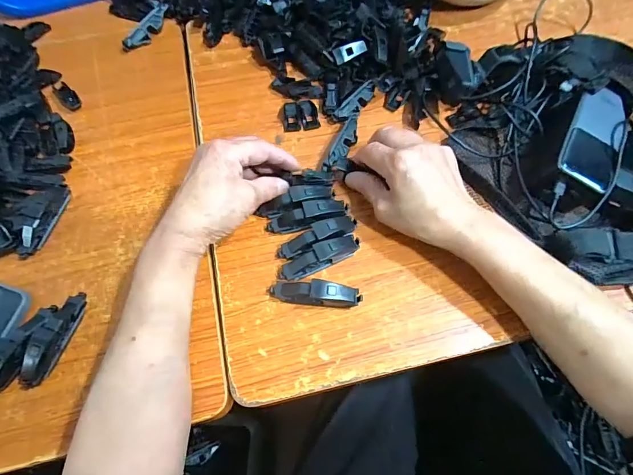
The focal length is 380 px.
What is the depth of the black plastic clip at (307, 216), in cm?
36.9
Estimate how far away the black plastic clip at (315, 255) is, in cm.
35.0
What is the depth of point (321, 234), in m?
0.348
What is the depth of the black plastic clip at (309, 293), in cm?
33.5
